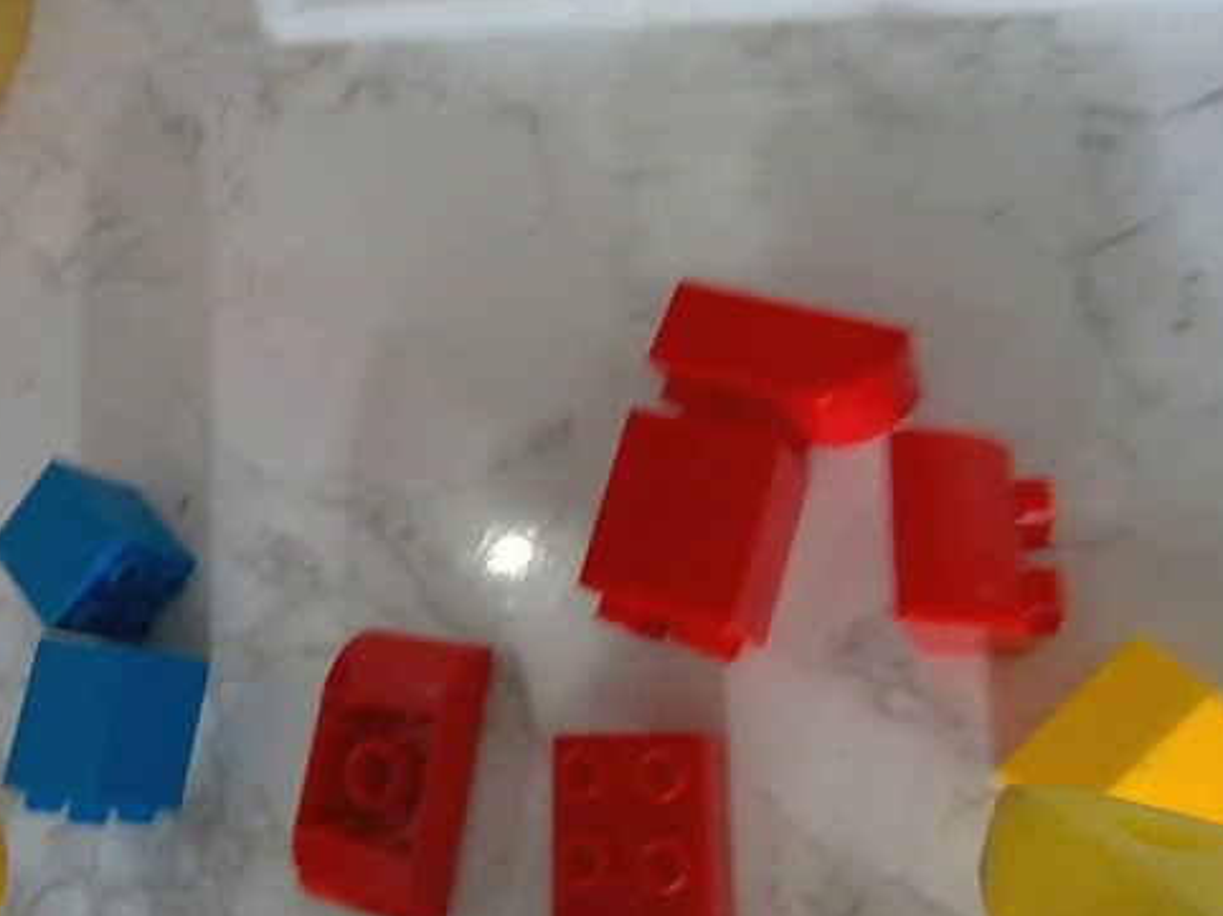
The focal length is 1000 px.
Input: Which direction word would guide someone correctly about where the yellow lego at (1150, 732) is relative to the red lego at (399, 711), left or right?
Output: Right
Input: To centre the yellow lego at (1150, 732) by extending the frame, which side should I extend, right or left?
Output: Right
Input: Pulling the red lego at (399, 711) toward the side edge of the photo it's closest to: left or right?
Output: Left
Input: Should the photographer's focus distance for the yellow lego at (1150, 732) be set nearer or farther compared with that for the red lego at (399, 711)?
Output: Nearer
